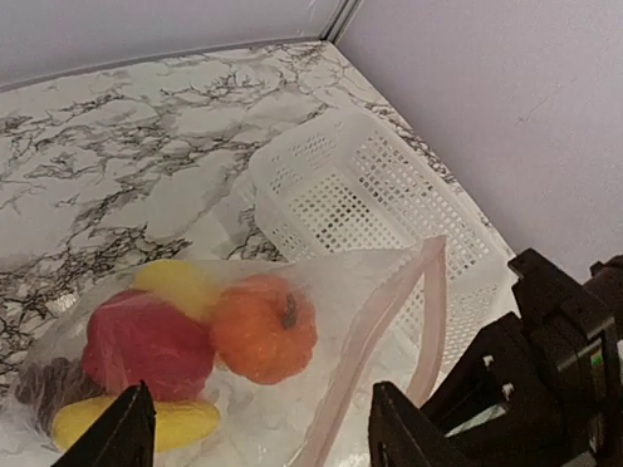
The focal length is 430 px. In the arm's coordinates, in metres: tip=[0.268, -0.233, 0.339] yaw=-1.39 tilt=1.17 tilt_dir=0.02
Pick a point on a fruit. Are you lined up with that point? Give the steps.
Fruit: at (264, 337)
Going straight down, the gripper lands at: (138, 460)
Error right in the image ~ 0.057 m
Error up in the image ~ 0.075 m
Image right, in the arm's axes = (cos(yaw), sin(yaw)) = (cos(-1.39), sin(-1.39)) = (0.180, -0.984)
Image up, in the arm's axes = (-sin(yaw), cos(yaw)) = (0.984, 0.180)
Move = error right * image right + error up * image up = 0.057 * (0.180, -0.984) + 0.075 * (0.984, 0.180) = (0.084, -0.043) m
New position = tip + move = (0.268, -0.233) + (0.084, -0.043) = (0.352, -0.276) m
Length of the move = sqrt(0.084**2 + (-0.043)**2) = 0.094 m
Lined up (within 0.02 m)? 0.094 >= 0.02, so no
